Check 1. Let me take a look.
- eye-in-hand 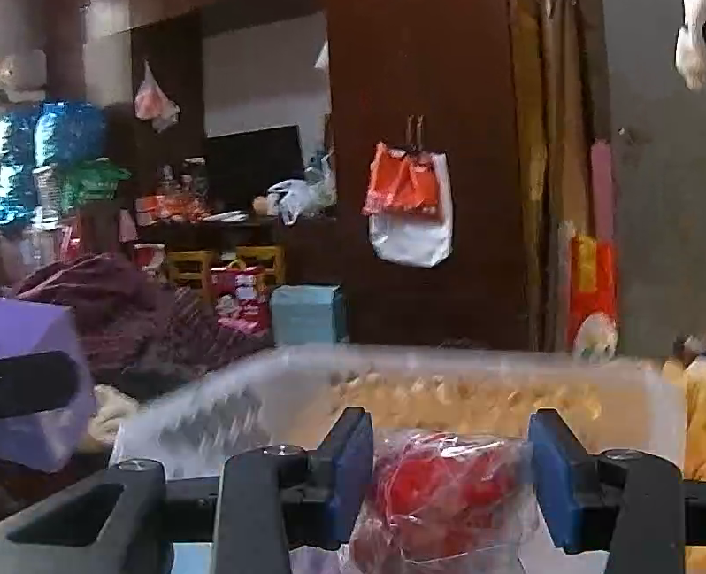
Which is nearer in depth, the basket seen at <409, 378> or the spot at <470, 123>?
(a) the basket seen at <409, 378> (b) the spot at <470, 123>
a
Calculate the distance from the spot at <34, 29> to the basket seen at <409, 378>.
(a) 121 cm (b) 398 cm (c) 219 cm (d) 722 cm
b
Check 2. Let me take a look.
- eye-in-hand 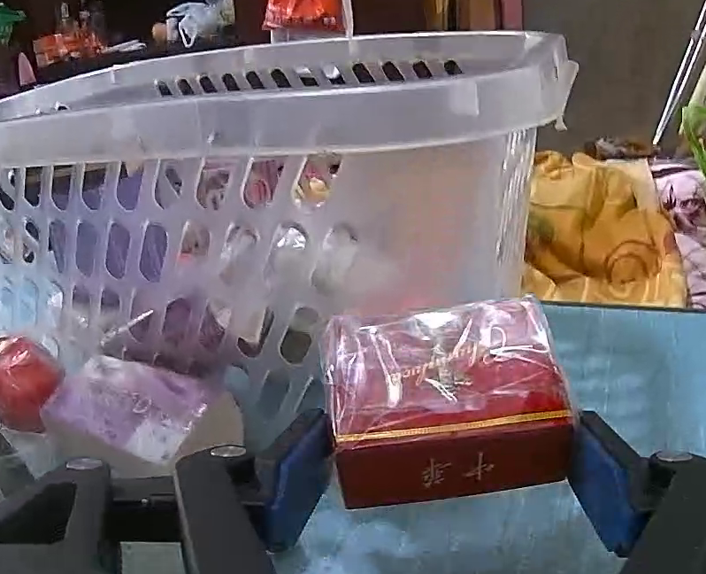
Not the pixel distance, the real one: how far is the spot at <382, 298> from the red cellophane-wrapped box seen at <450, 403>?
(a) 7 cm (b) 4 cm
a
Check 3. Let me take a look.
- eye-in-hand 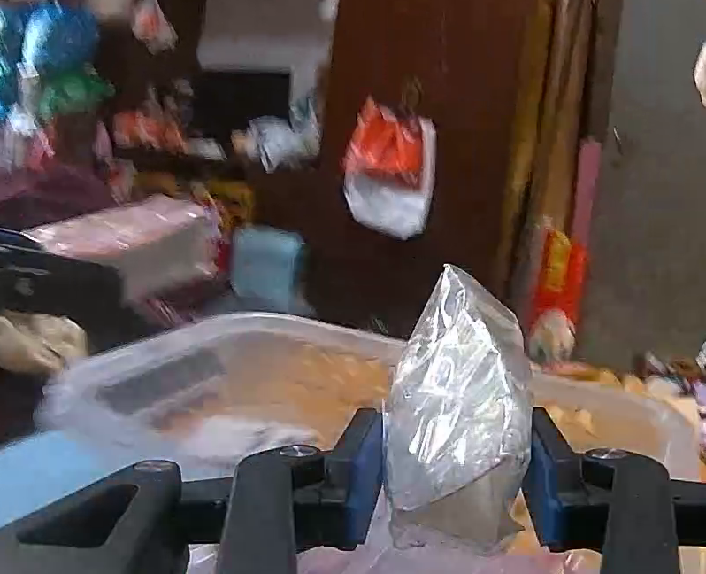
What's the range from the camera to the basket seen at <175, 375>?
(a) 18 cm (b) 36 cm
b
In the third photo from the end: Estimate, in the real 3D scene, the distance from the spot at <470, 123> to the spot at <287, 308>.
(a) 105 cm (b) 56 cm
a
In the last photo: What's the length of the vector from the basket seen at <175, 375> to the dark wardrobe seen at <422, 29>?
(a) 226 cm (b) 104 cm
a
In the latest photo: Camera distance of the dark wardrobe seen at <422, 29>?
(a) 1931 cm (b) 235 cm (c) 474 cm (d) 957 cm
b
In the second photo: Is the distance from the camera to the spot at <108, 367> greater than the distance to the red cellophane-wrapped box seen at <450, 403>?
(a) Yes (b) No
a
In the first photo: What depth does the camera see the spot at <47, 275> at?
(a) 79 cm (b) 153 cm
b
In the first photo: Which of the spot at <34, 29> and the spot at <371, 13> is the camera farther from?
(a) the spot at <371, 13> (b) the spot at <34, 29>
b
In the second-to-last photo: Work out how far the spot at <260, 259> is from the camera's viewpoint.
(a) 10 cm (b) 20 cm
b
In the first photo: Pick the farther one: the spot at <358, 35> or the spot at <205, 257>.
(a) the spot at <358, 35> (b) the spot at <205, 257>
b
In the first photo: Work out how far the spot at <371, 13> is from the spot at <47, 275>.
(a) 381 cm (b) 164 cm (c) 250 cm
b
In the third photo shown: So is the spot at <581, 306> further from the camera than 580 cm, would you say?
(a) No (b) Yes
a
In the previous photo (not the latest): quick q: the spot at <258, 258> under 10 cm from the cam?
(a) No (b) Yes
a
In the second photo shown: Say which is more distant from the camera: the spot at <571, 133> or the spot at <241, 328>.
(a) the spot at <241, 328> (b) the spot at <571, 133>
b
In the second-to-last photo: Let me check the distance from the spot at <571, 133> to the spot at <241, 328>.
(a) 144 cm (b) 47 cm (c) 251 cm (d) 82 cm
c
